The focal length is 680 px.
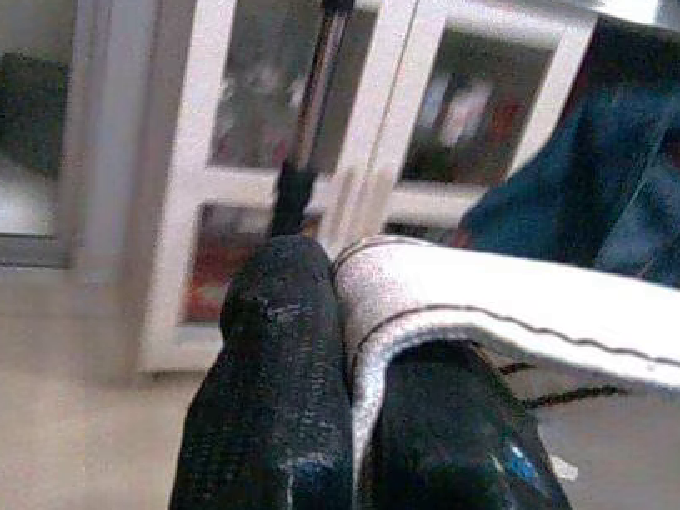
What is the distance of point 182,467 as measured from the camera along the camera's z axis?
0.06 m

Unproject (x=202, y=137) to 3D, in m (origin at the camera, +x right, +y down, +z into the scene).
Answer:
(-0.210, -0.180, 1.016)

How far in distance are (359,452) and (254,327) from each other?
16 millimetres

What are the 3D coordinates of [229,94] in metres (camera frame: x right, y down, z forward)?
(-0.176, -0.256, 1.057)

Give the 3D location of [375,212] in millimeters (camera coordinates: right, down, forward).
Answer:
(61, -75, 1191)

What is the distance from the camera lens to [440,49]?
45.10 inches

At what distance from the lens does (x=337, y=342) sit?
0.224ft

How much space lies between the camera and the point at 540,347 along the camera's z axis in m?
0.07

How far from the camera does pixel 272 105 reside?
1.10 m

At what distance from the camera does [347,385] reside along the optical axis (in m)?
0.07

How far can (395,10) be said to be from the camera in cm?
103.6

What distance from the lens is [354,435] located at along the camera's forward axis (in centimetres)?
6.2

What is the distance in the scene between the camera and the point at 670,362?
0.234ft
